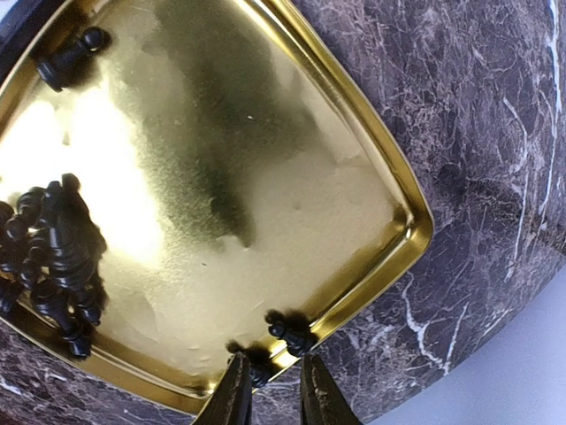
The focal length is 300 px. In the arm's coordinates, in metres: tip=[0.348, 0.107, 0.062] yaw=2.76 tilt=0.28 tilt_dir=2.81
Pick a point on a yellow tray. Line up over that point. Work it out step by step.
Yellow tray: at (250, 189)
Spot straight below the gripper: (247, 285)
Error right in the image ≈ 0.003 m
Error up in the image ≈ 0.045 m
Image right, in the arm's axes = (cos(yaw), sin(yaw)) = (cos(2.76), sin(2.76)) = (-0.928, 0.372)
Image up, in the arm's axes = (-sin(yaw), cos(yaw)) = (-0.372, -0.928)
Move = error right · image right + error up · image up = 0.003 · (-0.928, 0.372) + 0.045 · (-0.372, -0.928) = (-0.020, -0.041) m
Target = tip + move = (0.348, 0.107) + (-0.020, -0.041) = (0.328, 0.066) m
Distance to move = √((-0.020)² + (-0.041)²) = 0.046 m
Already lined up (within 0.02 m)? 0.046 ≥ 0.02, so no
